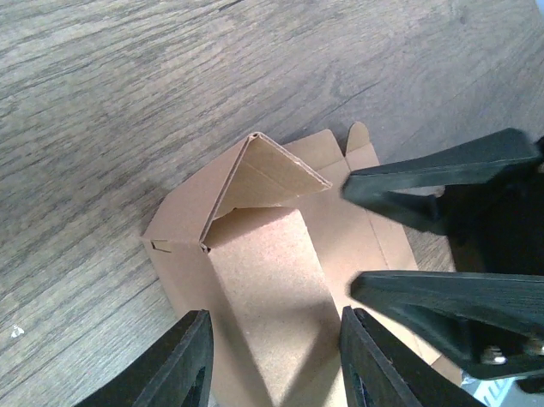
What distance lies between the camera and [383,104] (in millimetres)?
295

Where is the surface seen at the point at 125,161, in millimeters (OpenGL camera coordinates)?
(-86, 25, -198)

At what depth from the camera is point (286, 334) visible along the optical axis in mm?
86

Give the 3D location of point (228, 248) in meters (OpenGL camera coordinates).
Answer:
(-0.011, -0.011, -0.082)

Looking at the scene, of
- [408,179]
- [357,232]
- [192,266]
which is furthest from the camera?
[357,232]

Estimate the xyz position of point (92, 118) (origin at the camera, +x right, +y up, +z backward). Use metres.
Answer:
(-0.103, 0.049, -0.192)

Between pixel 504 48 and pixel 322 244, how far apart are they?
34.4 centimetres

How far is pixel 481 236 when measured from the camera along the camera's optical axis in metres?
0.166

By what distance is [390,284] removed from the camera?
118mm

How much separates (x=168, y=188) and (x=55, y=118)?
0.071 metres

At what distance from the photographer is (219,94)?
0.746ft

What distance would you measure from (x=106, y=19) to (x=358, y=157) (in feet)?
0.653

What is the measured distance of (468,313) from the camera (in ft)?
0.364

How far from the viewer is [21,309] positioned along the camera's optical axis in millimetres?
170

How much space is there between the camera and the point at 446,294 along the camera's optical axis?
4.41 inches

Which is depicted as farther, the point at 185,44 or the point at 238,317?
the point at 185,44

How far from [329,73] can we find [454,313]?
213 mm

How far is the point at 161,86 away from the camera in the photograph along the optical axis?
211 millimetres

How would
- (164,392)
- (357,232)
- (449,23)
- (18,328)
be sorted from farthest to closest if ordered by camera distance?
(449,23), (357,232), (18,328), (164,392)

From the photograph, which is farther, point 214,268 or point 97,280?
point 97,280

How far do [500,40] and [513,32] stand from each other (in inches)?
1.27

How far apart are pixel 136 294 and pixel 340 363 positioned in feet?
0.461
